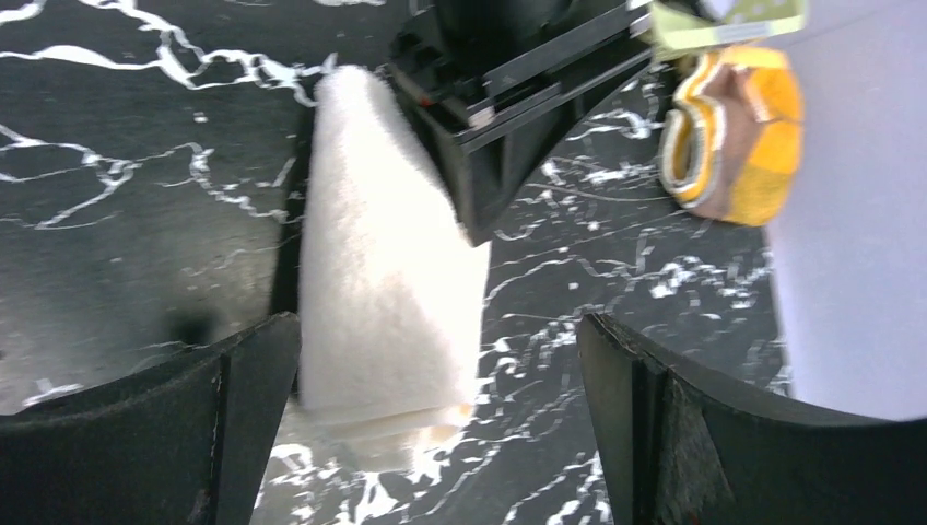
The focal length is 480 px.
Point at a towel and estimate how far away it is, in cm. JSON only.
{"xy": [394, 270], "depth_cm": 21.4}
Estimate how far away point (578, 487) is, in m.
0.327
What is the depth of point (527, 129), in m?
0.205
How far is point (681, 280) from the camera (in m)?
0.403
